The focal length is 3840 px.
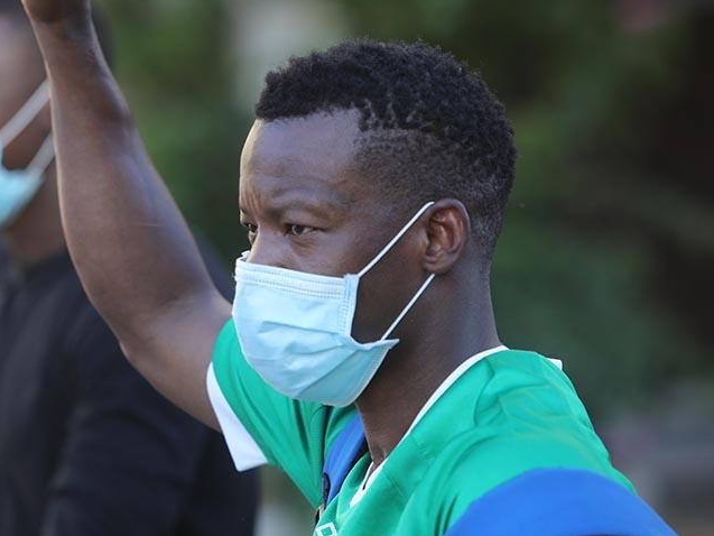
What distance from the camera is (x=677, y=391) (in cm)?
2170

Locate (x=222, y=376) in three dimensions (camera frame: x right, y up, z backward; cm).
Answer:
(-18, -15, -522)

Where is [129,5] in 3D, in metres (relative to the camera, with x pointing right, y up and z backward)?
(-1.13, 1.30, -19.01)

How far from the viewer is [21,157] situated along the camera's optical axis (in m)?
7.18

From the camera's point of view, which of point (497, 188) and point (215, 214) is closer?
point (497, 188)

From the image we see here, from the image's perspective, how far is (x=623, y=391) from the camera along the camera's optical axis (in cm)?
1790

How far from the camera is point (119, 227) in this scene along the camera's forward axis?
5.38m

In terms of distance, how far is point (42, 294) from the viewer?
691cm

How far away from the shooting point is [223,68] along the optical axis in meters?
19.6

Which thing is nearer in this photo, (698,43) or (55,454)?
(55,454)

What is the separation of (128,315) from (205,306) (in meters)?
0.12

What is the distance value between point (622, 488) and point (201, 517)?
246 centimetres

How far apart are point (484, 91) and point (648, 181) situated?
51.6ft

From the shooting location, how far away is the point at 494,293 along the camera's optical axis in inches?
676

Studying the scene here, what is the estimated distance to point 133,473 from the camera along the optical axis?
6.19 metres

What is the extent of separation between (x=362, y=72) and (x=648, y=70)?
12253mm

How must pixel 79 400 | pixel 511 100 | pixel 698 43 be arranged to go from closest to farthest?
1. pixel 79 400
2. pixel 511 100
3. pixel 698 43

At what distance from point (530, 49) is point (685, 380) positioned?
4.12 metres

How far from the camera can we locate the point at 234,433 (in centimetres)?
525

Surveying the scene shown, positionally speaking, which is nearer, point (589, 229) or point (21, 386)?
point (21, 386)

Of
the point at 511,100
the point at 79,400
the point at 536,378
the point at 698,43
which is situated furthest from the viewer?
the point at 698,43

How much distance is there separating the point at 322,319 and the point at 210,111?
1351 cm

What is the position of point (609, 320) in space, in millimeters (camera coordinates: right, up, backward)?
(1176, -243, -17941)
